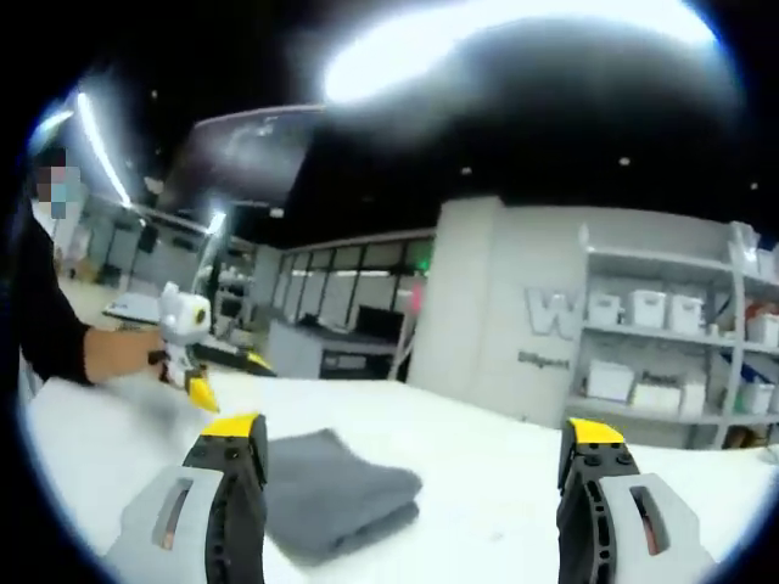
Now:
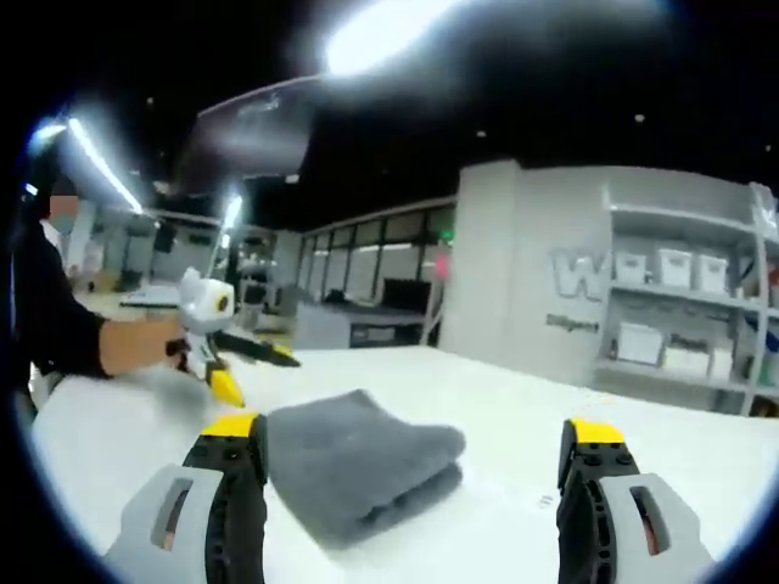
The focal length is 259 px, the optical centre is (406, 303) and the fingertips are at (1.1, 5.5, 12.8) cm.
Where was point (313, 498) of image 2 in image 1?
[286, 522]
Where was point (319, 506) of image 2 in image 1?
[292, 529]
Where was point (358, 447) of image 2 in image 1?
[326, 482]
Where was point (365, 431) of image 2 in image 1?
[332, 468]
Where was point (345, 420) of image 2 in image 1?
[314, 457]
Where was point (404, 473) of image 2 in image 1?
[367, 508]
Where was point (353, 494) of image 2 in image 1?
[321, 522]
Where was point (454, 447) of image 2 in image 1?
[412, 487]
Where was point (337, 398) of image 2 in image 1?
[307, 435]
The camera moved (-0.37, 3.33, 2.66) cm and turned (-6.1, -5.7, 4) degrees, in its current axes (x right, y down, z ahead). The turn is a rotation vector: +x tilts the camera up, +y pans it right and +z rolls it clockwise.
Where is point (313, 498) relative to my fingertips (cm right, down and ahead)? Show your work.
Match in image 1: (286, 522)
Lens distortion: too large to triangulate
Estimated depth ≈ 15.1 cm
Right of the camera ≈ -7.3 cm
Down from the camera ≈ 15.4 cm
From the fingertips = (right, down, depth) − fingertips = (-7.3, 15.4, 15.1) − (1.1, 5.5, 12.8) = (-8.4, 9.9, 2.3) cm
Between the fingers? no
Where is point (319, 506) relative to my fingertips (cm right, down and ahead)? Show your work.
Match in image 1: (292, 529)
Lens distortion: too large to triangulate
Estimated depth ≈ 14.3 cm
Right of the camera ≈ -6.6 cm
Down from the camera ≈ 15.5 cm
From the fingertips = (right, down, depth) − fingertips = (-6.6, 15.5, 14.3) − (1.1, 5.5, 12.8) = (-7.7, 10.0, 1.5) cm
Between the fingers? no
